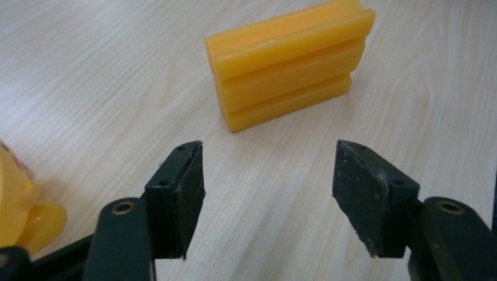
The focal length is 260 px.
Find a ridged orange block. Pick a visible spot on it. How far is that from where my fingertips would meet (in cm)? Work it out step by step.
Where the fingertips would meet: at (270, 157), depth ≈ 11.4 cm
Ridged orange block: at (284, 61), depth ≈ 15.7 cm
Forward = object depth - fingertip depth = 15.7 - 11.4 = 4.3 cm
Right of the fingertips ≈ 1.2 cm
Down from the fingertips ≈ -5.6 cm
Straight-line distance = √(forward² + right² + down²) = √(4.3² + 1.2² + (-5.6)²) = 7.2 cm
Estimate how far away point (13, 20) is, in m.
0.302
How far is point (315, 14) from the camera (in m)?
0.161
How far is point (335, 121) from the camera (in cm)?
20.4
